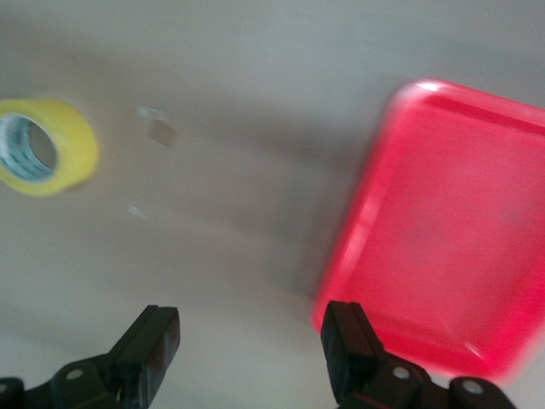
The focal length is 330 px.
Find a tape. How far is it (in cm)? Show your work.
Position in the image: (23, 172)
Opposite edges: (49, 100), (49, 195)
Span in the image = 195 − 100 = 95 px
Physical span ≈ 11.0 cm
Depth = focal length × physical span / span in the image = 330 × 11.0 / 95 = 38.2 cm
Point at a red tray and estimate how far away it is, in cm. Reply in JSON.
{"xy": [439, 255], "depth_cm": 40.0}
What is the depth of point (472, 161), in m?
0.357
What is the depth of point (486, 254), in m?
0.392
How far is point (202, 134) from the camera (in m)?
0.385
